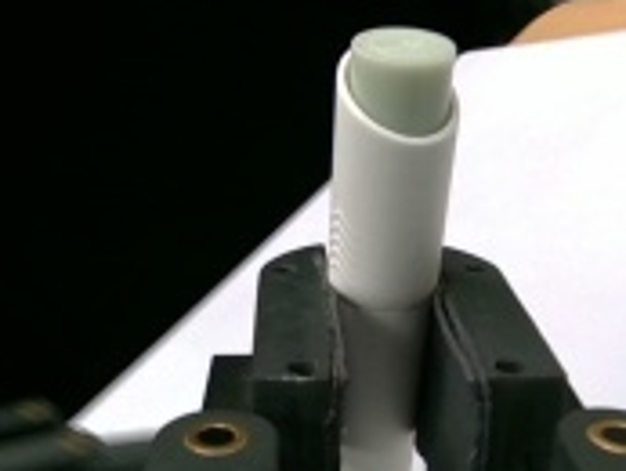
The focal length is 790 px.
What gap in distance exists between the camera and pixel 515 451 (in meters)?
0.077

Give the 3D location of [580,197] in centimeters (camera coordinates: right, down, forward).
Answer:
(12.6, -1.8, 37.3)

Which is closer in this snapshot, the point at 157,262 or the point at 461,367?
the point at 461,367

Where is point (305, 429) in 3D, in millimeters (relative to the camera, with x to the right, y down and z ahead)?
(-1, 19, 76)

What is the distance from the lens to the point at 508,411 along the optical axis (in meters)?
0.076

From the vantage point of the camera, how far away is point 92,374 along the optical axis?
124.0 centimetres

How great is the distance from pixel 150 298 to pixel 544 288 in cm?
102.4

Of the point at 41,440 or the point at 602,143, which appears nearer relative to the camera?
the point at 41,440

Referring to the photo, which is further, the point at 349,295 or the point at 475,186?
the point at 475,186

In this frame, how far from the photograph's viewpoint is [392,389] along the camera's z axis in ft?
0.321

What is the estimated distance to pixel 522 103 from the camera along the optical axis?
0.485m

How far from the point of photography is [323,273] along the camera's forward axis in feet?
0.334

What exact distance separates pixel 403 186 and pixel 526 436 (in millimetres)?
28

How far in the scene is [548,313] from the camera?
0.320 meters

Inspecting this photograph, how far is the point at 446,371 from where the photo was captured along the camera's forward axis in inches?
3.37

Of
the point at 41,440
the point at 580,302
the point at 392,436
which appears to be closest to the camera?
the point at 392,436

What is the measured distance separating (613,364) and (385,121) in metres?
0.229

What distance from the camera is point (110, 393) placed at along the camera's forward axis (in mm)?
488

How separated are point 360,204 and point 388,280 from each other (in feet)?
0.033

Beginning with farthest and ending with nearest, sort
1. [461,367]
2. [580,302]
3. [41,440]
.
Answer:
[580,302], [41,440], [461,367]

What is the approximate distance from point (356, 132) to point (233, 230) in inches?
51.08

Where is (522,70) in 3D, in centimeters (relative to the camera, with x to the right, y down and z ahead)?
(13.8, -10.8, 52.3)

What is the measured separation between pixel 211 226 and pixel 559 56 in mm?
904
